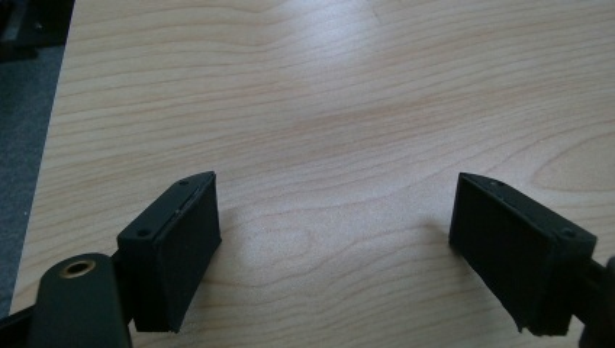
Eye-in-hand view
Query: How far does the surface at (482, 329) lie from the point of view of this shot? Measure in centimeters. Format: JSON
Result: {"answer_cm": 9.2}
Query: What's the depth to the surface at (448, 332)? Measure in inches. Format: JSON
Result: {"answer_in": 3.6}
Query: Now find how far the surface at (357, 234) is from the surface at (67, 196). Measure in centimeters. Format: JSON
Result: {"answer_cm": 10.5}
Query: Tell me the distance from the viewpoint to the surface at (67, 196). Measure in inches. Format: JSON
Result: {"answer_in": 4.5}
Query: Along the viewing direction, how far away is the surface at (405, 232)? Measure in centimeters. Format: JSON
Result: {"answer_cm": 10.6}
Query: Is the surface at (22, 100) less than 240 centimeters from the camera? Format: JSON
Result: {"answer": true}
